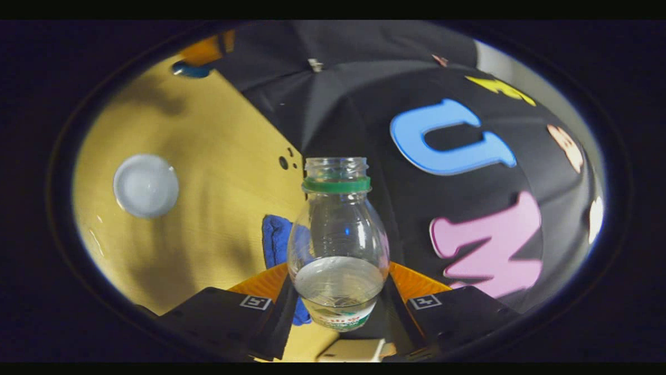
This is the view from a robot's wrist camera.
[INFO] camera-to-spot at pixel (312, 99) distance: 54.5cm
[INFO] which farther the spot at pixel (473, 230) or the spot at pixel (199, 210): The spot at pixel (473, 230)
[INFO] Euclidean distance the spot at pixel (473, 230) to the spot at pixel (199, 210): 54.9cm
